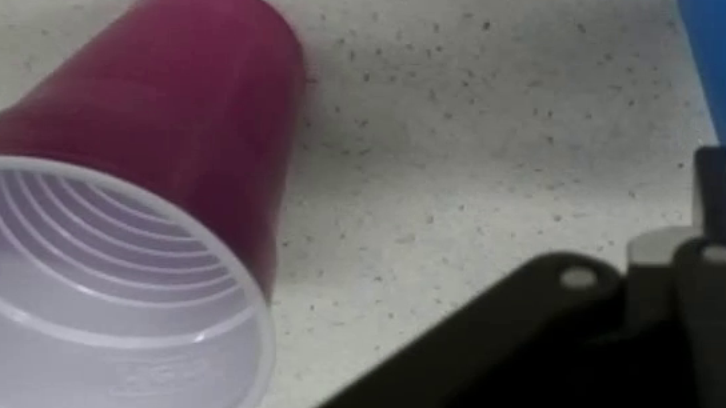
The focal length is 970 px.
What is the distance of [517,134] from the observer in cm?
32.6

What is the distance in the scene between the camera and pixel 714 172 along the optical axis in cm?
14.8

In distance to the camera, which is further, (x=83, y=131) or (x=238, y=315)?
(x=238, y=315)

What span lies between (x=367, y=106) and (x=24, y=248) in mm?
109

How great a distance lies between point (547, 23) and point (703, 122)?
65 millimetres

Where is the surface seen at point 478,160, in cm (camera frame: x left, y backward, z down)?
(-4.0, -33.6, -1.5)

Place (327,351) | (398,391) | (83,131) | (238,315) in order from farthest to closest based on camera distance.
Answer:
(327,351), (238,315), (83,131), (398,391)

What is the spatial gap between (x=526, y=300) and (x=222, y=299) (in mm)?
172

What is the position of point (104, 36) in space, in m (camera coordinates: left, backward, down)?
(0.068, -0.278, -0.046)

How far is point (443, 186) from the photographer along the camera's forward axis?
1.130 ft

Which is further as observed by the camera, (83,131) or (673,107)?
(673,107)

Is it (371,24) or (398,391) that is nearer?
(398,391)

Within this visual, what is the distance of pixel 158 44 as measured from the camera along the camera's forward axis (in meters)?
0.27

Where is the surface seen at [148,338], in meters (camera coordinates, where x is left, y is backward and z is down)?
(0.056, -0.285, 0.035)

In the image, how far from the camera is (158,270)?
290 mm

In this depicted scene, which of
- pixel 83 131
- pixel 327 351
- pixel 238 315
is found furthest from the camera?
pixel 327 351

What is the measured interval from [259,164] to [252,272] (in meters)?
0.04

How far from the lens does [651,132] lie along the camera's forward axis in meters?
0.32

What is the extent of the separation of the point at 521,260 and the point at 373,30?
107 millimetres

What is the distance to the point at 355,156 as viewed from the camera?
34.3 centimetres

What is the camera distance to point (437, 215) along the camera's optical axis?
0.35 metres

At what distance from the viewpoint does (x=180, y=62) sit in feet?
0.84

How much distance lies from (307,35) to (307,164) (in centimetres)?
5.1
